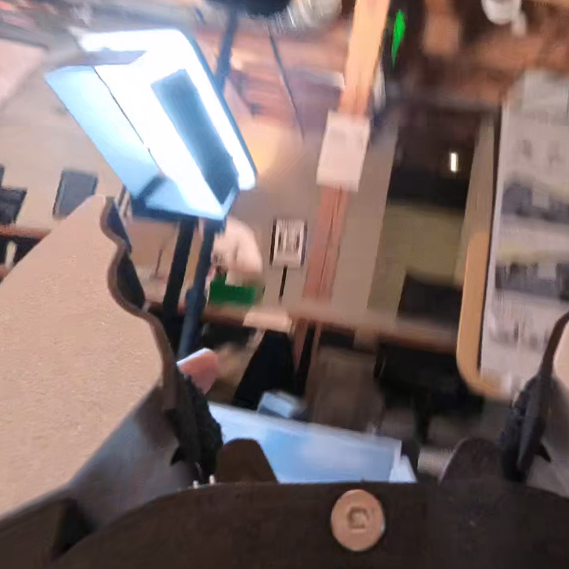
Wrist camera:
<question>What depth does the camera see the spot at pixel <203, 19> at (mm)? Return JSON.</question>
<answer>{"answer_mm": 3389}</answer>
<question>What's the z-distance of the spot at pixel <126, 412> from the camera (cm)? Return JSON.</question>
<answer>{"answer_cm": 7.3}</answer>
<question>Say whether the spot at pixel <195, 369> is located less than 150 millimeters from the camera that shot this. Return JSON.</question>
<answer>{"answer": false}</answer>
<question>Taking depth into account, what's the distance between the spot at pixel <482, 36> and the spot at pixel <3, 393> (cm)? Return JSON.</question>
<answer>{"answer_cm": 487.9}</answer>
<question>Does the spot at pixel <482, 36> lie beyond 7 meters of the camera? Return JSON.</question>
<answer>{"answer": false}</answer>
